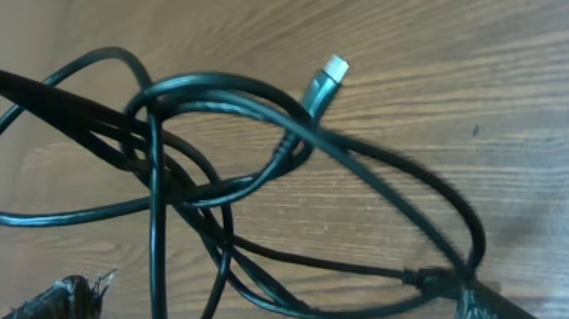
What depth would a depth sensor at the camera report for the spot at pixel (121, 285)?
(a) 144.1 cm (b) 90.0 cm (c) 230.7 cm (d) 56.2 cm

d

What depth would a depth sensor at the camera report for the spot at pixel (348, 199)?
(a) 78.9 cm (b) 37.8 cm

b

What depth would a depth sensor at the camera report for the spot at pixel (366, 99)?
(a) 20.1 cm (b) 39.4 cm (c) 10.3 cm

b

What depth would a depth sensor at the camera report for the spot at pixel (443, 229)?
(a) 52.8 cm (b) 87.3 cm (c) 31.9 cm

c

What depth would a depth sensor at the camera report for the spot at pixel (125, 242)?
(a) 33.6 cm (b) 58.6 cm

b

